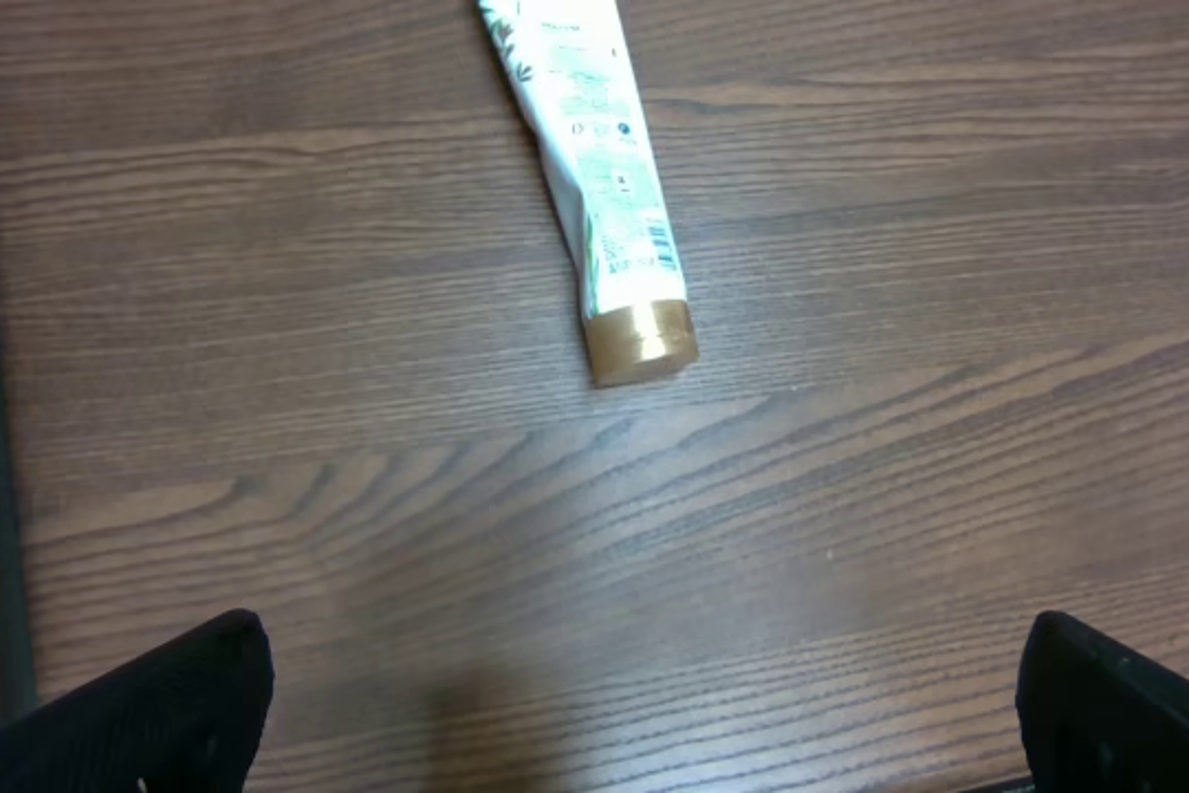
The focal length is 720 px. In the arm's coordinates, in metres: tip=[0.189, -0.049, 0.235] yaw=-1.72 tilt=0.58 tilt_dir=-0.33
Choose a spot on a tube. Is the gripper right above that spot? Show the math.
Tube: pixel (558, 36)
Spot straight below the gripper: (567, 529)
Error right in the picture: about -0.012 m
Error up in the picture: about 0.228 m
Picture right, in the arm's axes = (cos(yaw), sin(yaw)) = (cos(-1.72), sin(-1.72)) = (-0.149, -0.989)
Picture up, in the arm's axes = (-sin(yaw), cos(yaw)) = (0.989, -0.149)
Move = error right * picture right + error up * picture up = -0.012 * (-0.149, -0.989) + 0.228 * (0.989, -0.149) = (0.227, -0.022) m
Goal = tip + move = (0.189, -0.049) + (0.227, -0.022) = (0.416, -0.071) m
Length of the move = sqrt(0.227^2 + (-0.022)^2) = 0.228 m
Lined up (within 0.02 m)? 0.228 >= 0.02, so no
